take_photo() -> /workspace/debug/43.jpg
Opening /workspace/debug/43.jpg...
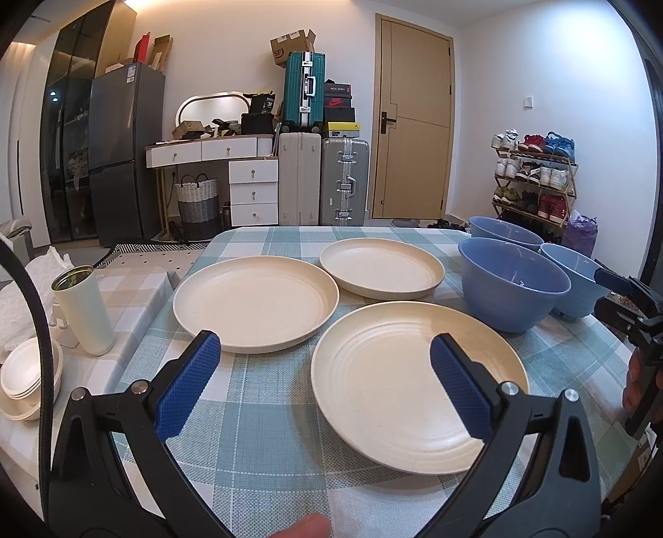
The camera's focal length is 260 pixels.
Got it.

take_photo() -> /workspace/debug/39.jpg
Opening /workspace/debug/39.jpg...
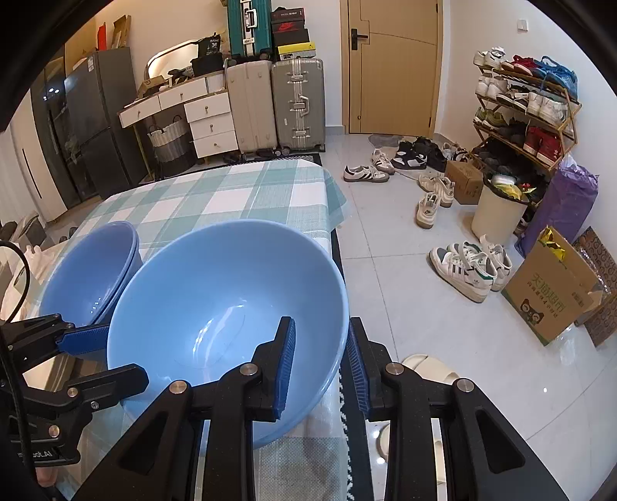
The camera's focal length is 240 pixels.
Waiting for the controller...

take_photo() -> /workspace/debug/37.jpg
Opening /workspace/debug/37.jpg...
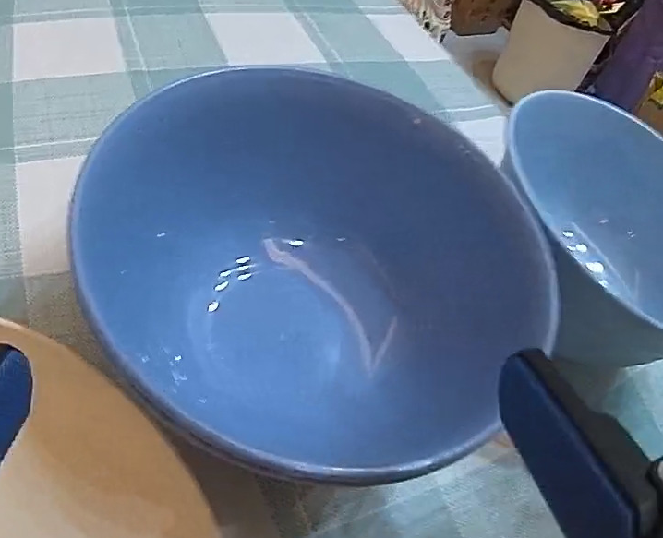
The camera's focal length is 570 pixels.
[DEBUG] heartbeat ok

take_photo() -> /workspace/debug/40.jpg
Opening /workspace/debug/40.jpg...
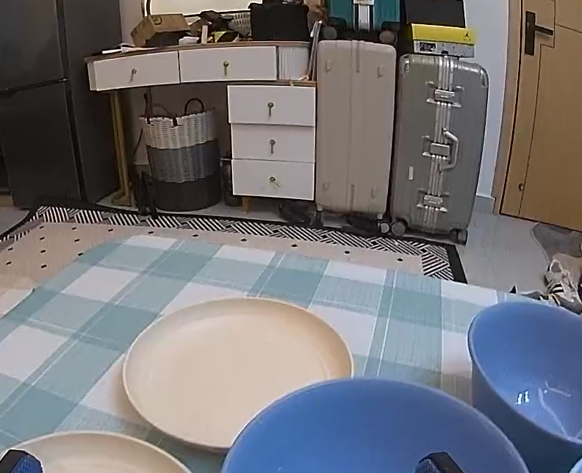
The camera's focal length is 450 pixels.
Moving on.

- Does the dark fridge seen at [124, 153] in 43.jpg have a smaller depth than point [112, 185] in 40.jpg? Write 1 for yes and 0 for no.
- 1
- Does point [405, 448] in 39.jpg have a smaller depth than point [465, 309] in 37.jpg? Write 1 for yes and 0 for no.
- 1
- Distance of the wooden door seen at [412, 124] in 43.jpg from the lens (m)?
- Around 2.70 m
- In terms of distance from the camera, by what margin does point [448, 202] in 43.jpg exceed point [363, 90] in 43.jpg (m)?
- Around 0.81 m
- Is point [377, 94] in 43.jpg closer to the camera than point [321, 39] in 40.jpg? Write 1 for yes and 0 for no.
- 0
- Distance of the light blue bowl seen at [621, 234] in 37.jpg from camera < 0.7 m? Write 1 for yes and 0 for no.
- 1
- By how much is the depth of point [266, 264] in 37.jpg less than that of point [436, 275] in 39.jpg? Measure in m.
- 0.63 m
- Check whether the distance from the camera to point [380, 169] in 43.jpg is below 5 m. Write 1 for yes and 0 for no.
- 1
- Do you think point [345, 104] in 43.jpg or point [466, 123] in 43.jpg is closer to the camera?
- Point [345, 104] in 43.jpg
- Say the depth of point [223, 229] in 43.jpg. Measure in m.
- Around 2.28 m
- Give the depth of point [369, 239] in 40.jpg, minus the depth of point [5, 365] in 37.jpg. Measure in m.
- 1.93 m
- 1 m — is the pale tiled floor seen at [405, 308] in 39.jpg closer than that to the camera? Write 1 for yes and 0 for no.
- 1
